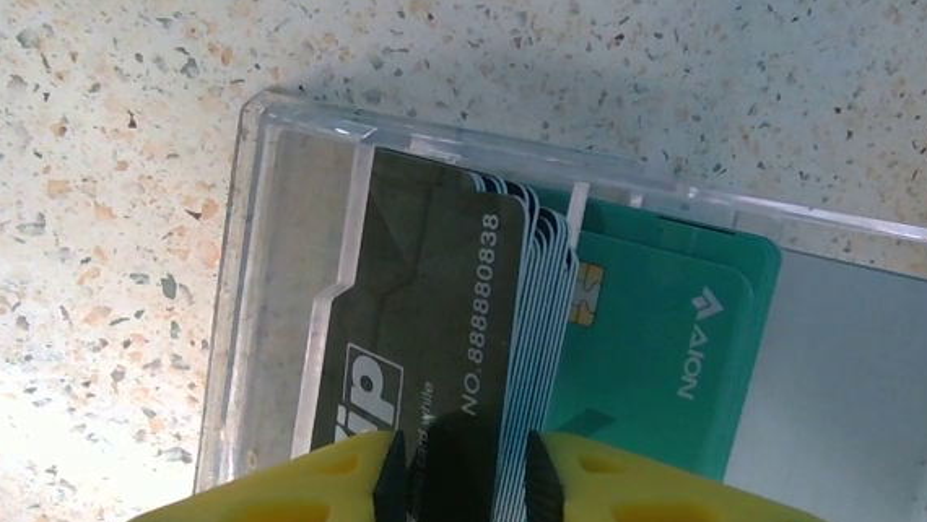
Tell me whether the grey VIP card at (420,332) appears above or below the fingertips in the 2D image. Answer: Above
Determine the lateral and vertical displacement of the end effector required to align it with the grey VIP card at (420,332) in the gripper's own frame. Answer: Left by 7 millimetres / up by 19 millimetres
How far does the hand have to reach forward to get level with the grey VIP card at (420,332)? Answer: Around 5 millimetres
